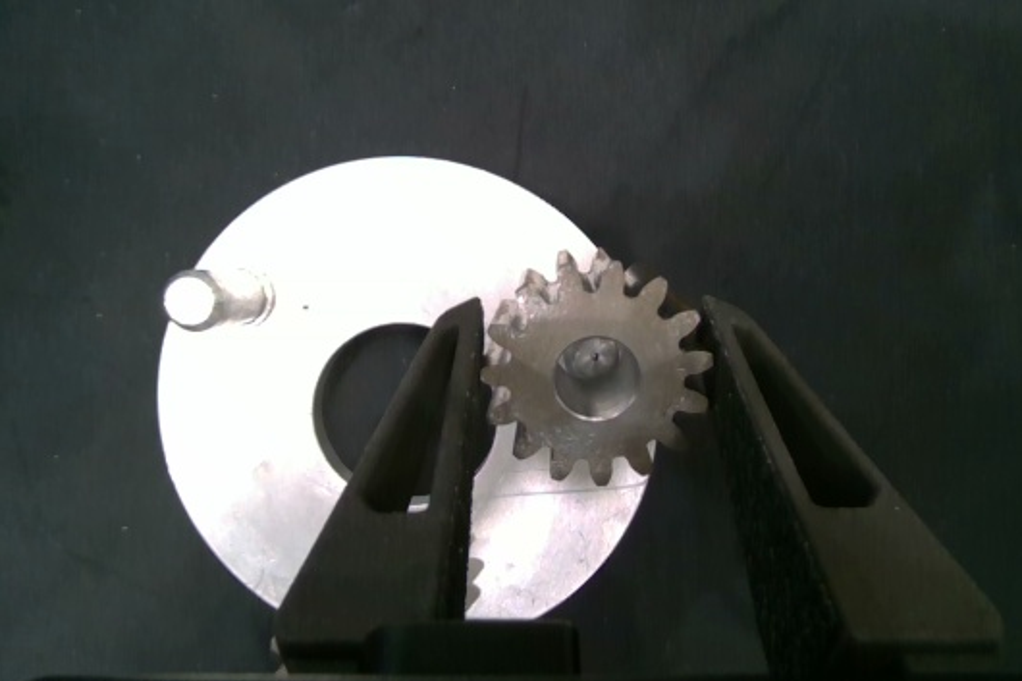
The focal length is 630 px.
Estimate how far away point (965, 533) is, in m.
0.177
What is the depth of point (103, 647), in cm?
18.8
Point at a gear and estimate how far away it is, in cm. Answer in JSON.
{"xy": [589, 367], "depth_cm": 11.7}
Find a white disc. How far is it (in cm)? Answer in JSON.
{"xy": [392, 238], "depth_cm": 16.4}
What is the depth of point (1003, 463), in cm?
17.5
